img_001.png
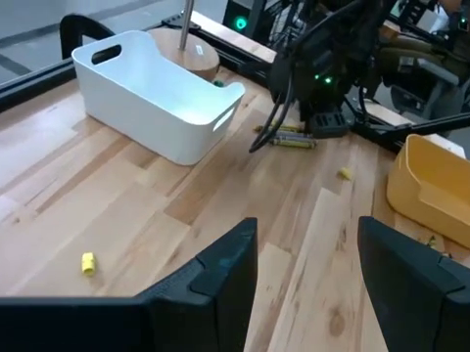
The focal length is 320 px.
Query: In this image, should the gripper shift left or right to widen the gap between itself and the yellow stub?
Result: right
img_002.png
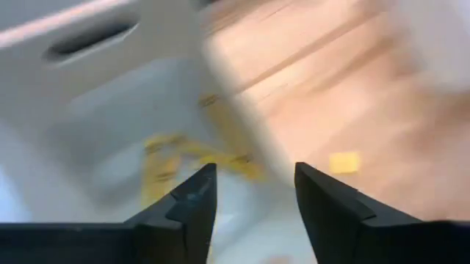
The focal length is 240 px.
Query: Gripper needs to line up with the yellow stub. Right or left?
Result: right
